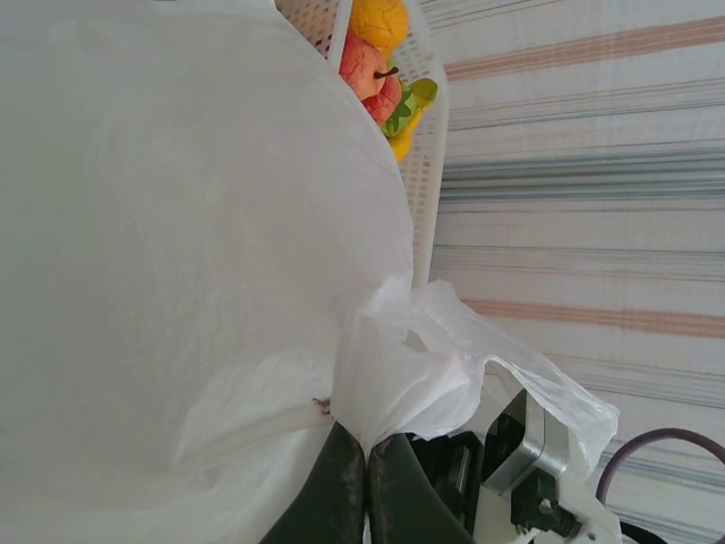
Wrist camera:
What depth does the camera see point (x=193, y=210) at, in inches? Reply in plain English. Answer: The z-distance from the camera to point (x=193, y=210) is 9.1in.
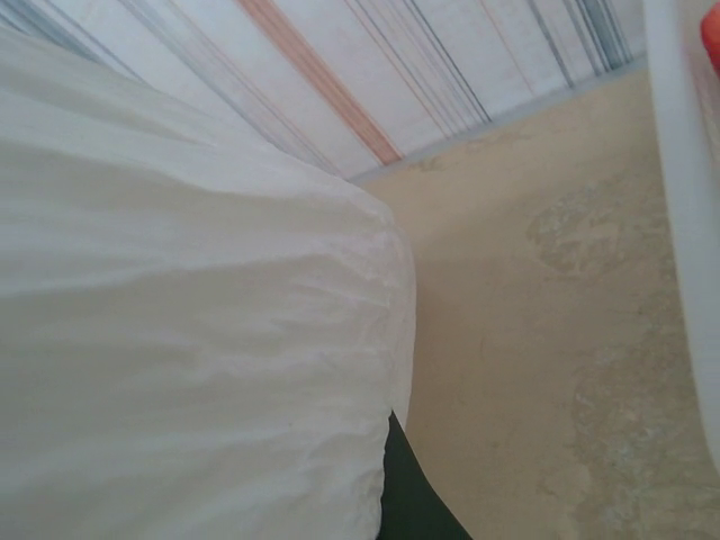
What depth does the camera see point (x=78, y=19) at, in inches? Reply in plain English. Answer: The z-distance from the camera to point (x=78, y=19) is 21.4in.
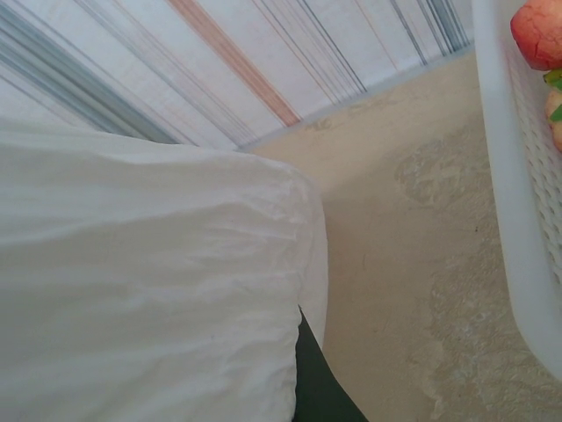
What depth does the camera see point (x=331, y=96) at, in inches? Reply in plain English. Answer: The z-distance from the camera to point (x=331, y=96) is 20.9in.
